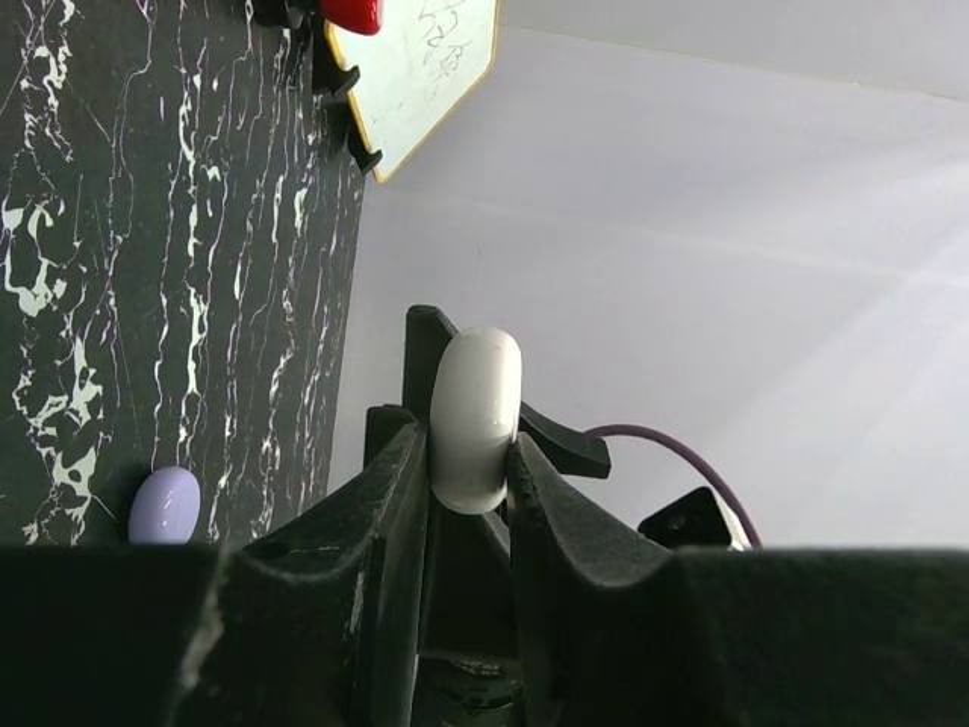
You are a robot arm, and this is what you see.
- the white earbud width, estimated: 21 mm
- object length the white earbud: 47 mm
